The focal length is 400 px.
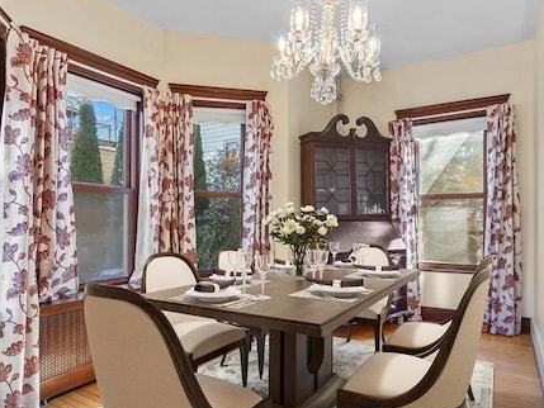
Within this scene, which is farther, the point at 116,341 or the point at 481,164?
the point at 481,164

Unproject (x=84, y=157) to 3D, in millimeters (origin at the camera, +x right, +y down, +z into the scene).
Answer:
(-1503, -366, 3286)

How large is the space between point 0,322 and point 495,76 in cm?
473

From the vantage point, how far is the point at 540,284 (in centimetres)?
338

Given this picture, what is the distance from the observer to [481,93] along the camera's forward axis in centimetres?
424

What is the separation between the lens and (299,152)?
4.40 meters

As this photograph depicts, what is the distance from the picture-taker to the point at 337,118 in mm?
4433

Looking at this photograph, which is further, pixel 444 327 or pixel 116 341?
pixel 444 327

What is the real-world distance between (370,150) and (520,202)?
5.24 ft

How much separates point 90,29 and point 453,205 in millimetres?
3948

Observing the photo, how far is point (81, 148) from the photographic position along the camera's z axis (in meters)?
3.28

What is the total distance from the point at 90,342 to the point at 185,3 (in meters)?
2.96

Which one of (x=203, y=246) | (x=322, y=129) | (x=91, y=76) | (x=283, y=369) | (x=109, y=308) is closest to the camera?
(x=109, y=308)

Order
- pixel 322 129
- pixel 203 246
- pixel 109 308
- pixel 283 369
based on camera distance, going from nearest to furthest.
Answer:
pixel 109 308
pixel 283 369
pixel 203 246
pixel 322 129

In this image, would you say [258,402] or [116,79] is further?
[116,79]

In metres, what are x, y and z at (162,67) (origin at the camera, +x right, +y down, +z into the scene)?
(-1.02, -1.27, 3.86)

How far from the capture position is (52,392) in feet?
8.59

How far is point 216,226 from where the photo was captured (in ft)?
13.5

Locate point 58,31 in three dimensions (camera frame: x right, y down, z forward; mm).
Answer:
(-1524, -1234, 2977)

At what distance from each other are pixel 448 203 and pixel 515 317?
4.48 feet

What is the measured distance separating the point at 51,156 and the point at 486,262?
8.70 ft

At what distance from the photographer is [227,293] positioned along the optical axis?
200 cm

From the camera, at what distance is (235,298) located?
195 centimetres
